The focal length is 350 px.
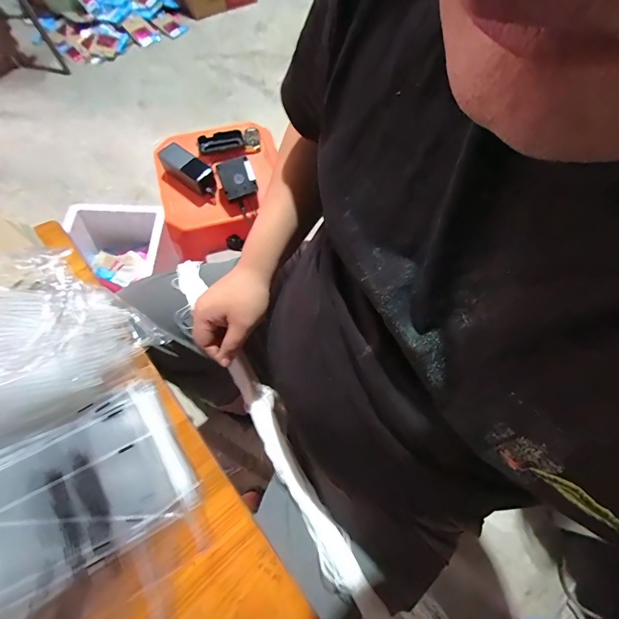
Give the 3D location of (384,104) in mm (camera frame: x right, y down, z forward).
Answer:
(52, -142, 241)

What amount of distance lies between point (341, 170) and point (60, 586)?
0.427 m

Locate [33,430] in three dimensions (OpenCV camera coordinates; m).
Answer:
(-0.275, 0.121, 0.348)

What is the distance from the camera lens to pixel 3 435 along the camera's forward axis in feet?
1.125

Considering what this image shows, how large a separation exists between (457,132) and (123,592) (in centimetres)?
44.3

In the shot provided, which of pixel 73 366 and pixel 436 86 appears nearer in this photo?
pixel 436 86

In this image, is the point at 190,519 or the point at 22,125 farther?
the point at 22,125

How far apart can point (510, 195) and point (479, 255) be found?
37 mm

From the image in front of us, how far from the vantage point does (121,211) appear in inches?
42.99

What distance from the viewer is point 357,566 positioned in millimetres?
402

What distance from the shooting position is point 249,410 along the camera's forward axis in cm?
52.0

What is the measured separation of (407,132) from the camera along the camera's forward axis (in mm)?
237

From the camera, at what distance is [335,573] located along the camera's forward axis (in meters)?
0.403

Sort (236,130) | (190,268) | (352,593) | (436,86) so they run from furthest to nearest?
(236,130) → (190,268) → (352,593) → (436,86)

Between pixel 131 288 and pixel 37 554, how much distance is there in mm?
356

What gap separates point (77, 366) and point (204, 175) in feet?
1.785

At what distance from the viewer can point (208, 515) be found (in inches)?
13.20

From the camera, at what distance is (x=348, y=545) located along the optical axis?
41.2 cm

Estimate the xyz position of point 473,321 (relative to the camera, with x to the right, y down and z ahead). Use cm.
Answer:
(10.6, 0.8, 22.5)

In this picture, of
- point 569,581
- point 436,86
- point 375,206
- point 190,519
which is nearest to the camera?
point 436,86

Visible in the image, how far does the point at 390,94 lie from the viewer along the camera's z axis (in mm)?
236

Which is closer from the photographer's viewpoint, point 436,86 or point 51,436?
point 436,86

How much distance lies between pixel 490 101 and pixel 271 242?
30.9 cm
